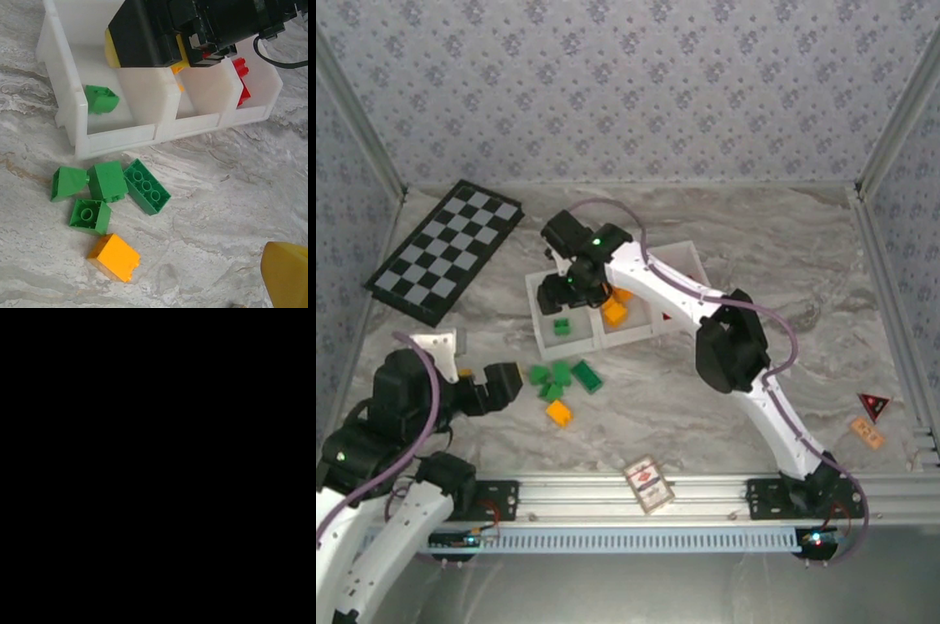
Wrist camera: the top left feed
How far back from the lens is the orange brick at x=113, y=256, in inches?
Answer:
10.6 inches
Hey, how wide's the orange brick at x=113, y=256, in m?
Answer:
0.047 meters
